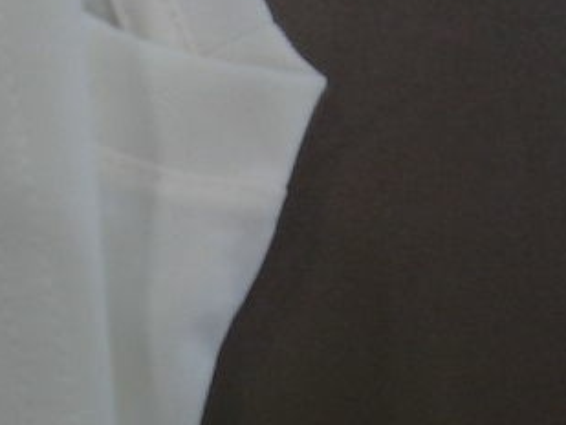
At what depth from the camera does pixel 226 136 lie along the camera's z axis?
6.04 inches

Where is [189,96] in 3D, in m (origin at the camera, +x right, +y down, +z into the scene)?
(-0.017, -0.020, 0.152)

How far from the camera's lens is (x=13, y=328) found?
0.13m

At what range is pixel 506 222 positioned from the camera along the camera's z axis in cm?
17.9

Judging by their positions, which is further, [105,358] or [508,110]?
[508,110]

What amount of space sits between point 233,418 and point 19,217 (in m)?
0.05

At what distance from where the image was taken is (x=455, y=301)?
0.567 feet

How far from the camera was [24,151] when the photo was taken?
0.13 meters

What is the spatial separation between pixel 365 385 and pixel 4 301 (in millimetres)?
71

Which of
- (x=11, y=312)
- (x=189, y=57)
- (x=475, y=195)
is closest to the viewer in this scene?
(x=11, y=312)

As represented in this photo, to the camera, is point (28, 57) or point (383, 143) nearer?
point (28, 57)

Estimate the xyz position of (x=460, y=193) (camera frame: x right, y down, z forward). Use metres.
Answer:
(0.036, -0.004, 0.175)

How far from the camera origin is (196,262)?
0.15 m

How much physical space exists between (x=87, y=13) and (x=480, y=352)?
0.331 feet

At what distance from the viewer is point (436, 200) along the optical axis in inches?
6.80

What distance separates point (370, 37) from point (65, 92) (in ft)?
0.20

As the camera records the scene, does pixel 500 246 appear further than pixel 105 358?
Yes

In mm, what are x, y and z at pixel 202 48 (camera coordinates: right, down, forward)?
(-14, -29, 154)

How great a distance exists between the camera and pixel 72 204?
0.14 meters

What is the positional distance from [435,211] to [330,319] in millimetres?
31

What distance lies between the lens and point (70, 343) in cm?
13.3

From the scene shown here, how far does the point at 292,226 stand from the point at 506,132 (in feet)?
0.17

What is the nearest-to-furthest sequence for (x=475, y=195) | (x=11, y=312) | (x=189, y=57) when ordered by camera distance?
(x=11, y=312)
(x=189, y=57)
(x=475, y=195)
